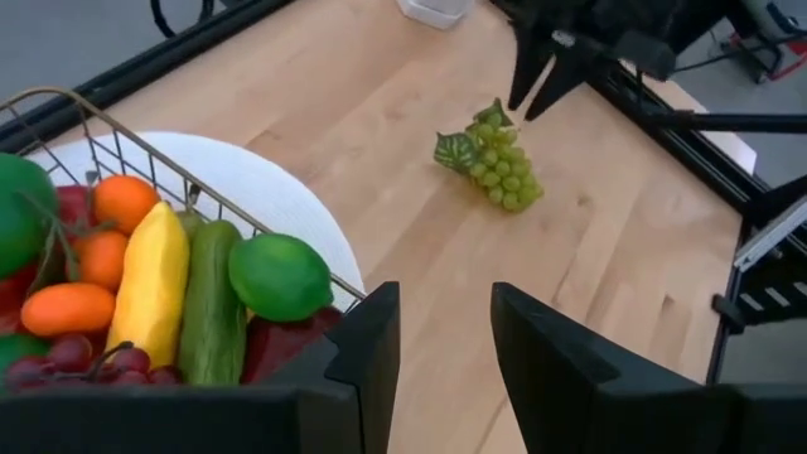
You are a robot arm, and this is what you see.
- Along the gripper's pointing direction, how far is the fingertip plane from the cucumber near (214, 310), in m? Format: JSON
- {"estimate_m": 0.121}
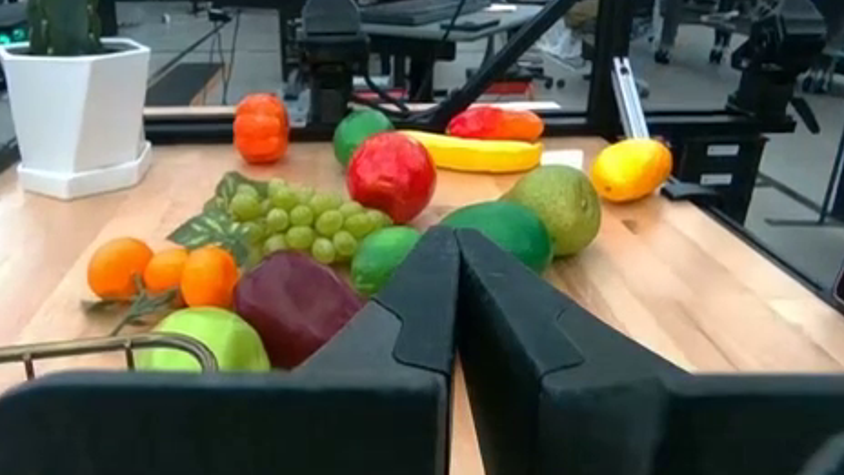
- Along the gripper's pointing direction, how far is the fingertip plane from the red fruit near (390, 173), in m? Format: JSON
- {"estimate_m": 0.371}
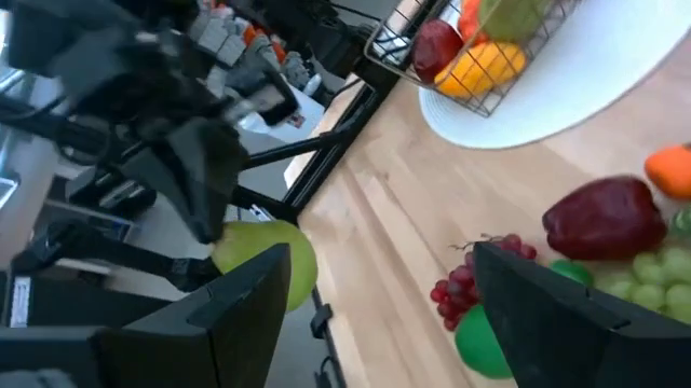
- Along the gripper's pointing direction, how far is the fingertip plane from the fruit near (478, 346), in m? Format: JSON
- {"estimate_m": 0.154}
